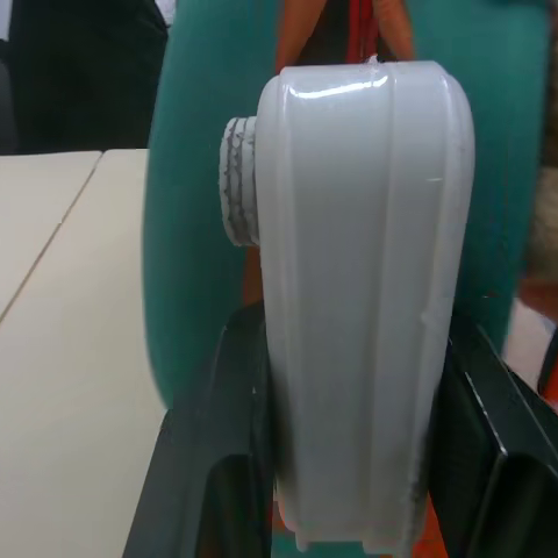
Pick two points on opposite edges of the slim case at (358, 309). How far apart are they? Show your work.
True size ≈ 2.6 cm
Edge pixels: (265, 309), (451, 309)
Apparent size = 451 - 265 = 186 px
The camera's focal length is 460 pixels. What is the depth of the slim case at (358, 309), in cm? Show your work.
Depth = focal length * true size / apparent size = 460 * 2.6 / 186 = 6.4 cm
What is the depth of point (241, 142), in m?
0.068
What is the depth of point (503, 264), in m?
0.073
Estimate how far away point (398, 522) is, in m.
0.077
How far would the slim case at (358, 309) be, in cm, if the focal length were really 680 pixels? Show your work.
Depth = focal length * true size / apparent size = 680 * 2.6 / 186 = 9.5 cm
